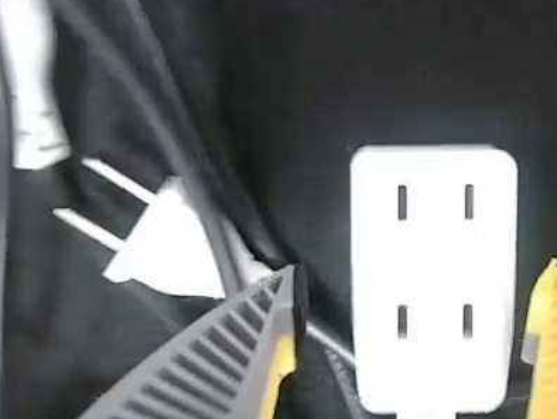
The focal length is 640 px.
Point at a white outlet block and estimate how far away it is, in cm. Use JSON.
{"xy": [431, 323], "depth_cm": 10.8}
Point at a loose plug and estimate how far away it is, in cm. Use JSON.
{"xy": [166, 252], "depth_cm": 12.5}
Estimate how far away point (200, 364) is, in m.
0.10
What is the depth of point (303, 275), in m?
0.13
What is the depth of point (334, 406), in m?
0.15
